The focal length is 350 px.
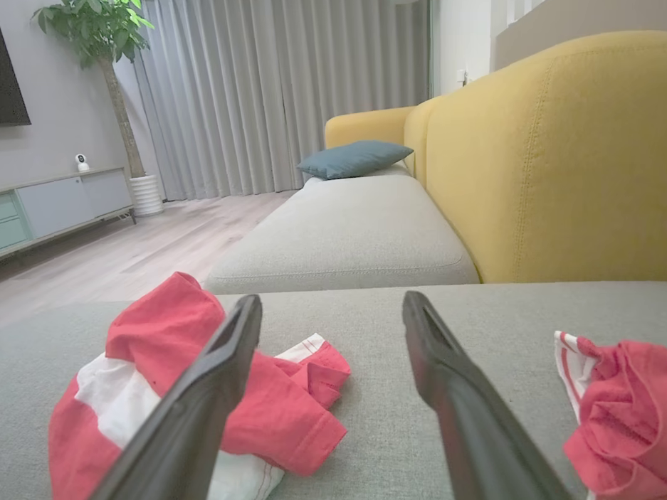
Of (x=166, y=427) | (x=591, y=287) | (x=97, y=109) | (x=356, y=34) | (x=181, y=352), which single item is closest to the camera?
(x=166, y=427)

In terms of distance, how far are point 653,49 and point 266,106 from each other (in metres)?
3.654

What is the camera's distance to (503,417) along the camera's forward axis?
0.208 feet

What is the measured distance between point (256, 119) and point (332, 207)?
10.194 feet

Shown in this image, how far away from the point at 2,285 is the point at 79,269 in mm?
395

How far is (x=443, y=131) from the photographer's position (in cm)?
111.3

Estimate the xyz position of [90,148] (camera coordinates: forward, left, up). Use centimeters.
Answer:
(305.0, 212.5, 88.9)

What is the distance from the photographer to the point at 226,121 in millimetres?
3798

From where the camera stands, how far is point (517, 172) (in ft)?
1.776

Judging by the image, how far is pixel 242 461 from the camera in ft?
0.669

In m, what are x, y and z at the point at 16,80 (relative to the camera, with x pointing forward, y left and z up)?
(2.329, 2.148, 1.156)

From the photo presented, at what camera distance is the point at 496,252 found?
0.619 meters

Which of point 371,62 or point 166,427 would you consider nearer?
point 166,427

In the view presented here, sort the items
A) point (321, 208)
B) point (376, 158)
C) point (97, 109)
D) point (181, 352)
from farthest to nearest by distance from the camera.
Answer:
point (97, 109) > point (376, 158) > point (321, 208) > point (181, 352)

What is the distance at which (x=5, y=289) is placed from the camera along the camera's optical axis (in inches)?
69.85

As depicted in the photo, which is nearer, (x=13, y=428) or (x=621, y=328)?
(x=13, y=428)

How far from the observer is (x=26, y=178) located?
2456mm

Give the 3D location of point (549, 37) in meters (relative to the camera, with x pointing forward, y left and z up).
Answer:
(1.096, -0.657, 0.646)

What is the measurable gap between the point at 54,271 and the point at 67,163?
4.177 ft

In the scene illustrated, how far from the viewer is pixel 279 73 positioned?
3612 mm

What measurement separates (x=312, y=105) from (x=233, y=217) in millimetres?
1571

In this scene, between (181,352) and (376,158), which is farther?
(376,158)

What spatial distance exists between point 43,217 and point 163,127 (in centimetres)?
200.5
